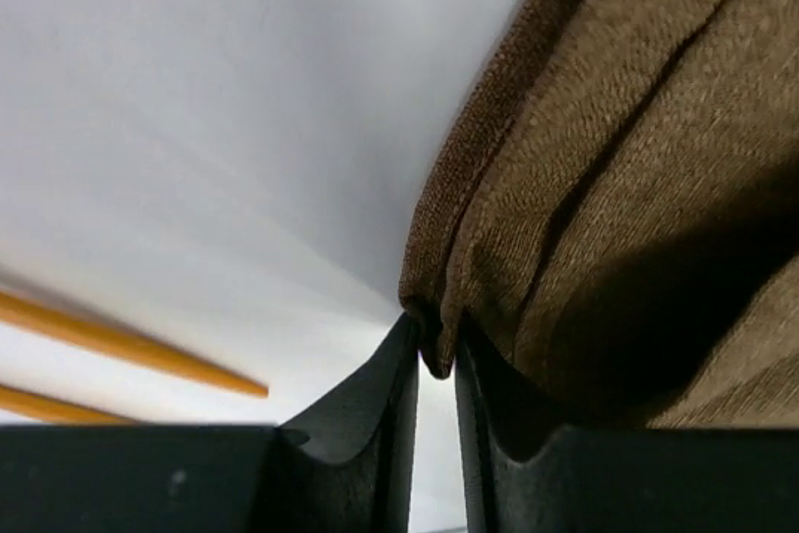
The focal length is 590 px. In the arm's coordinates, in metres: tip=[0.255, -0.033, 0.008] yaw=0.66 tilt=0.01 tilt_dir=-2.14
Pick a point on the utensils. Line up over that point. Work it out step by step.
Utensils: at (121, 340)
Spot straight below the gripper: (434, 324)
Offset right in the picture ~ -0.081 m
Offset up in the picture ~ -0.004 m
Picture right, in the arm's axes = (cos(yaw), sin(yaw)) = (cos(0.66), sin(0.66)) = (0.790, 0.613)
Picture up, in the arm's axes = (-sin(yaw), cos(yaw)) = (-0.613, 0.790)
Move = offset right * picture right + offset up * picture up = -0.081 * (0.790, 0.613) + (-0.004) * (-0.613, 0.790) = (-0.062, -0.053) m
Target = tip + move = (0.255, -0.033) + (-0.062, -0.053) = (0.193, -0.086) m
Distance to move = sqrt((-0.062)**2 + (-0.053)**2) = 0.082 m
Lined up before the move (within 0.02 m)? 0.082 >= 0.02, so no
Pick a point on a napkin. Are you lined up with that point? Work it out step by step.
Napkin: at (685, 116)
Spot straight below the gripper: (434, 324)
Offset right in the picture ~ 0.043 m
Offset up in the picture ~ 0.065 m
Picture right, in the arm's axes = (cos(yaw), sin(yaw)) = (cos(0.66), sin(0.66)) = (0.790, 0.613)
Picture up, in the arm's axes = (-sin(yaw), cos(yaw)) = (-0.613, 0.790)
Move = offset right * picture right + offset up * picture up = 0.043 * (0.790, 0.613) + 0.065 * (-0.613, 0.790) = (-0.006, 0.078) m
Target = tip + move = (0.255, -0.033) + (-0.006, 0.078) = (0.249, 0.045) m
Distance to move = sqrt((-0.006)**2 + 0.078**2) = 0.078 m
Lined up (within 0.02 m)? 0.078 >= 0.02, so no
